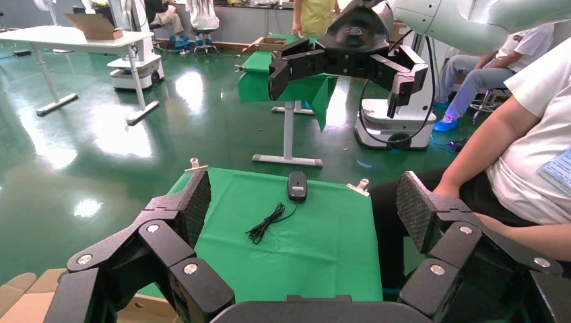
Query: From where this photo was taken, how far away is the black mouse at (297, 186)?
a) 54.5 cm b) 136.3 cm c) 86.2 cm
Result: c
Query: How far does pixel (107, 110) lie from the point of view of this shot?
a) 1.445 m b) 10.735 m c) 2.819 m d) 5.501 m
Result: c
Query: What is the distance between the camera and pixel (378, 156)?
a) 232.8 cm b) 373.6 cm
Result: a
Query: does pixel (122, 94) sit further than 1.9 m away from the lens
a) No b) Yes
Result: b
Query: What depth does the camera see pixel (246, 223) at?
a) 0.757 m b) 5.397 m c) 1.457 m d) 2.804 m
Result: a
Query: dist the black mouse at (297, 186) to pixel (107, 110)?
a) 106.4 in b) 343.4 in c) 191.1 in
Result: a
